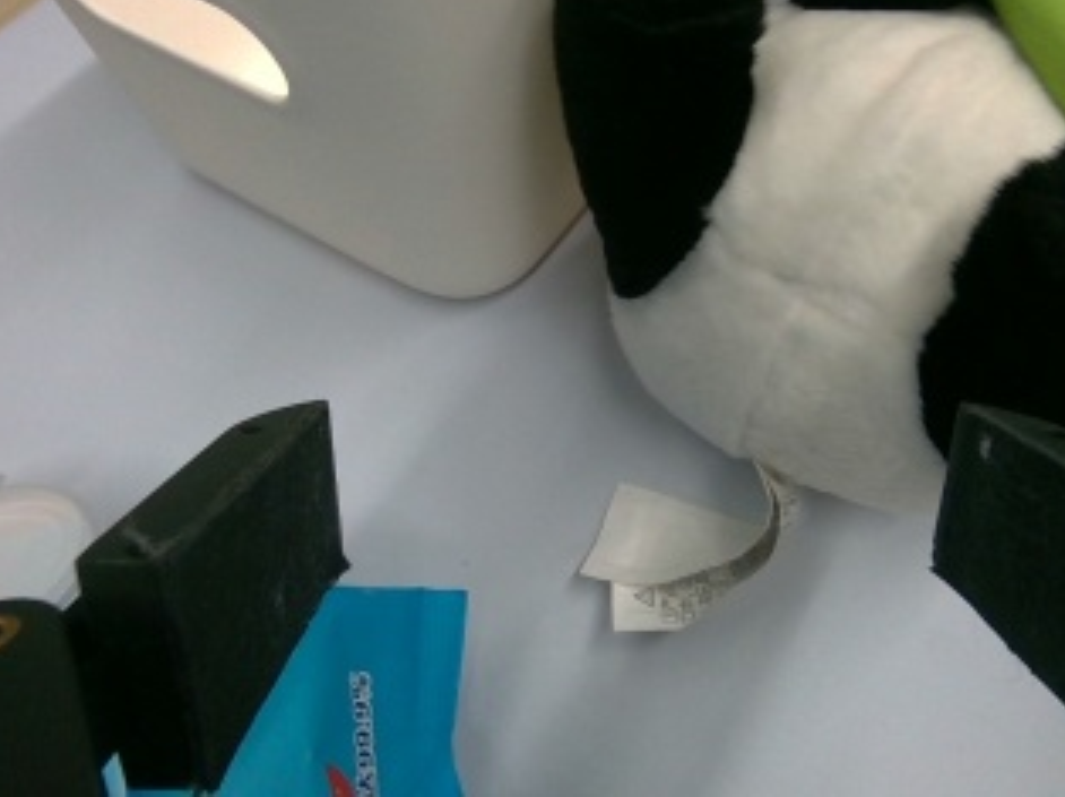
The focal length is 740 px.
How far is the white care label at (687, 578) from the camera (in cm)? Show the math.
True span ≈ 3.4 cm
Edge pixels: (679, 503), (693, 621)
Span in the image = sqrt((693 - 679)^2 + (621 - 503)^2) = 119 px
Depth = focal length * true span / span in the image = 740 * 3.4 / 119 = 21.1 cm
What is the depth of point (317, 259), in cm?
27.0
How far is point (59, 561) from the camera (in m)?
0.179
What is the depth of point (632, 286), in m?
0.187
